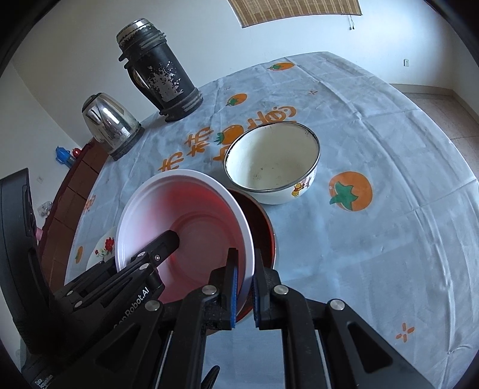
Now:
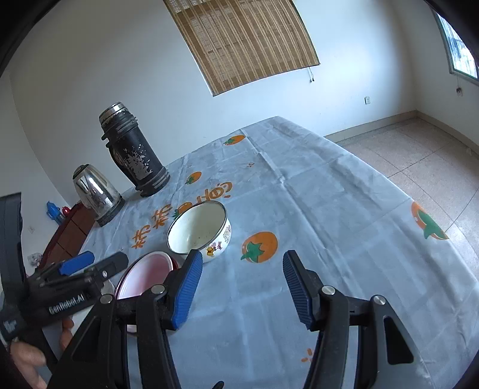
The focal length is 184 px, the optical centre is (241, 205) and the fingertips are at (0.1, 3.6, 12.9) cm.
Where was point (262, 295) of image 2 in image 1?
[362, 255]
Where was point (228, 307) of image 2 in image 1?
[319, 270]
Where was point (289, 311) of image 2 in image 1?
[392, 277]
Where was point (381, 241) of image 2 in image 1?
[461, 214]
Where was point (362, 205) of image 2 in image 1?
[444, 169]
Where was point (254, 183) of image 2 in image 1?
[326, 112]
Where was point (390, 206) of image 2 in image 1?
[465, 179]
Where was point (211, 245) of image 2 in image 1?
[301, 181]
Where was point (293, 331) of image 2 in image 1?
[393, 303]
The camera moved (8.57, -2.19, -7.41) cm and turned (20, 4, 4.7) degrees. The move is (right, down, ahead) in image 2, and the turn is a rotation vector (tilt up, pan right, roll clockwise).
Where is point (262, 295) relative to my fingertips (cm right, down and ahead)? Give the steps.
Same point in image 1: (362, 255)
Lens distortion: too large to triangulate
Depth ≈ 20.2 cm
Right of the camera ≈ 2.5 cm
Down from the camera ≈ 10.7 cm
From the fingertips = (right, down, depth) − fingertips = (2.5, 10.7, 20.2) − (0.1, 3.6, 12.9) = (2.4, 7.1, 7.3) cm
Is that point where the fingertips would close? no
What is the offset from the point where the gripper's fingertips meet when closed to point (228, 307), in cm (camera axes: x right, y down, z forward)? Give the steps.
Same point in image 1: (319, 270)
Lens distortion: too large to triangulate
Depth ≈ 20.3 cm
Right of the camera ≈ -1.5 cm
Down from the camera ≈ 12.6 cm
From the fingertips = (right, down, depth) − fingertips = (-1.5, 12.6, 20.3) − (0.1, 3.6, 12.9) = (-1.6, 9.0, 7.4) cm
Is that point where the fingertips would close? no
